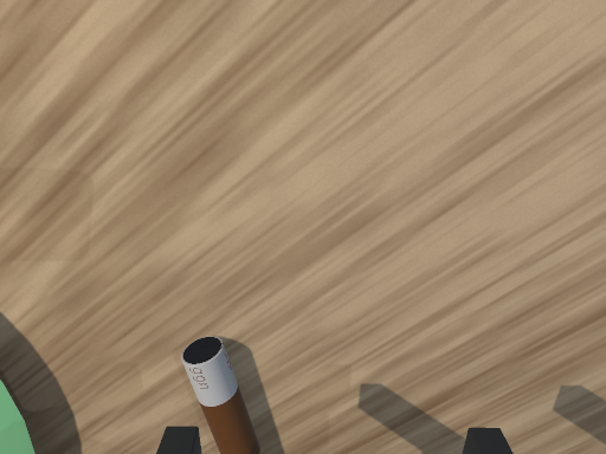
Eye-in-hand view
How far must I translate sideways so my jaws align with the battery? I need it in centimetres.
About 4.4 cm to the left, I think.
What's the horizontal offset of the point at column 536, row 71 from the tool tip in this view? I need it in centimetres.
Probably 6.9 cm to the right.
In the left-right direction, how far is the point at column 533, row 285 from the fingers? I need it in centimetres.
8.6 cm to the right or so.
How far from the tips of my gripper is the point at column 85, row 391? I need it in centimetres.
About 14.2 cm.
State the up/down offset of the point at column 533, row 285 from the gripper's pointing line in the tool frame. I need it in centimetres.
1.0 cm up in the tool frame.
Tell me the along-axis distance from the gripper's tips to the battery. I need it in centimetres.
5.1 cm ahead.
